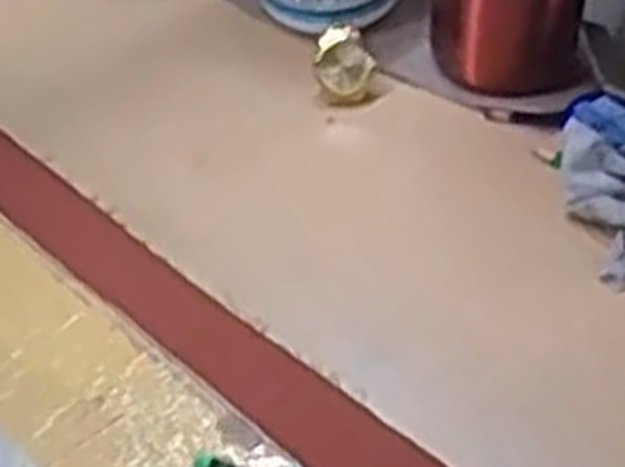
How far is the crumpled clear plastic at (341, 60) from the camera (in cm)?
65.3
